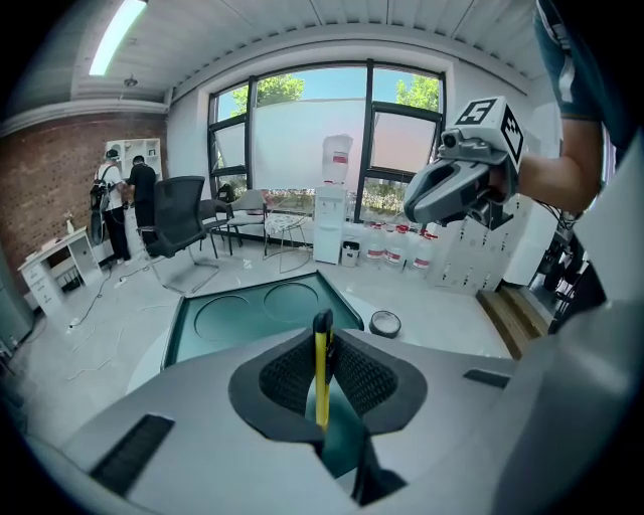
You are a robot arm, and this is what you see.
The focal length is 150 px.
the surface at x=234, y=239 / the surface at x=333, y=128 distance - 8.0 feet
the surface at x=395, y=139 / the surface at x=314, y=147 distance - 4.0 feet
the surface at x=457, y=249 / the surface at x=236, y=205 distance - 9.7 feet
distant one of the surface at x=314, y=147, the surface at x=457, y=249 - the surface at x=314, y=147
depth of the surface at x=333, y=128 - 6.1 feet
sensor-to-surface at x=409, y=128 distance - 5.4 feet
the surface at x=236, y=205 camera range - 6.7 feet
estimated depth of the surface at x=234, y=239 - 8.0 feet
